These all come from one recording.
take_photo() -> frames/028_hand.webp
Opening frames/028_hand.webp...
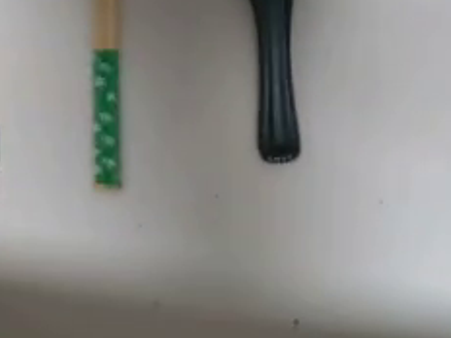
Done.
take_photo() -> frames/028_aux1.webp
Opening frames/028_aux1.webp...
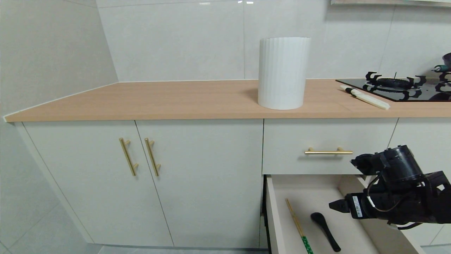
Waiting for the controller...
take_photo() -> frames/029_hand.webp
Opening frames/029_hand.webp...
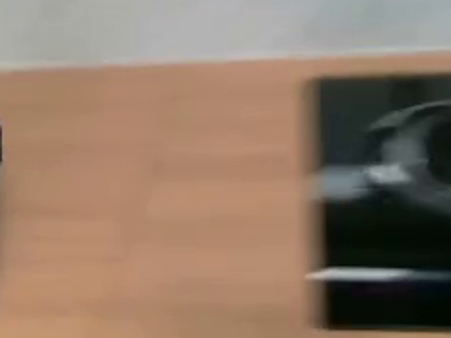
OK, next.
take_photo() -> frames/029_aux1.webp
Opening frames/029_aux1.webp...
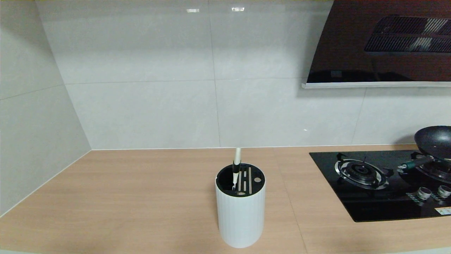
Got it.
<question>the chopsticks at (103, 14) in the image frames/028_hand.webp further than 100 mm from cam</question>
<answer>yes</answer>
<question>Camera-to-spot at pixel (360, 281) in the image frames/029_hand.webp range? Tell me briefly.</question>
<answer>546 mm or so.</answer>
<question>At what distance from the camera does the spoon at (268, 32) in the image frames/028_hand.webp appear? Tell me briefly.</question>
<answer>Depth: 324 mm.</answer>
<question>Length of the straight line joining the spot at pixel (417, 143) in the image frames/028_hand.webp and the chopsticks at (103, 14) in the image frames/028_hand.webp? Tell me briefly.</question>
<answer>About 178 mm.</answer>
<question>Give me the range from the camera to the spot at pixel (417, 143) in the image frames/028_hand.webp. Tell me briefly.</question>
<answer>Somewhere near 333 mm.</answer>
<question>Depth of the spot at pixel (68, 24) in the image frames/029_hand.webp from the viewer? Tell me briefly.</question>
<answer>Estimated at 917 mm.</answer>
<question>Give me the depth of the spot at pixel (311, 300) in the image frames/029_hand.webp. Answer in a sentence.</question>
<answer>The depth is 534 mm.</answer>
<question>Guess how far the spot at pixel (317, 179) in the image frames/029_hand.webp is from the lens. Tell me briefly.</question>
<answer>Close to 644 mm.</answer>
